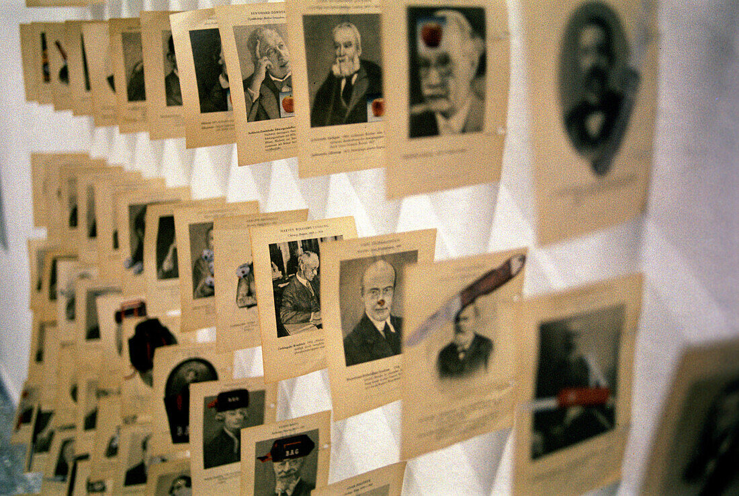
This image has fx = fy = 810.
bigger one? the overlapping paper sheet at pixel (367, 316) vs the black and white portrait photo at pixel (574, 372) overlapping paper sheet
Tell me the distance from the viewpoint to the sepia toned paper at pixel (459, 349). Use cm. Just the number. 81
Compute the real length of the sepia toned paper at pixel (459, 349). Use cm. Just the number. 20
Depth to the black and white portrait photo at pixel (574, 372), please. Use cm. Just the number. 76
